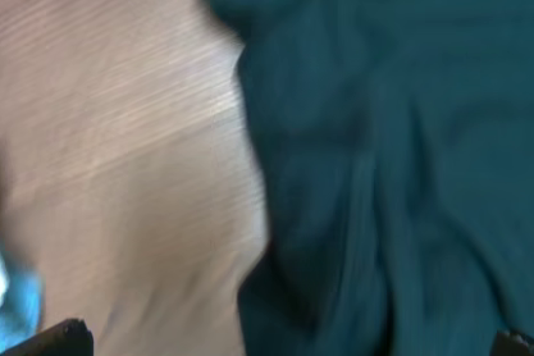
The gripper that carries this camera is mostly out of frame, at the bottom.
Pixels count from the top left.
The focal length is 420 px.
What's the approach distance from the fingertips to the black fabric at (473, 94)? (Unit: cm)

22.3 cm from the fingertips.

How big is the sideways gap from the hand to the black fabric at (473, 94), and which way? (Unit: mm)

It comes to 127 mm to the right.

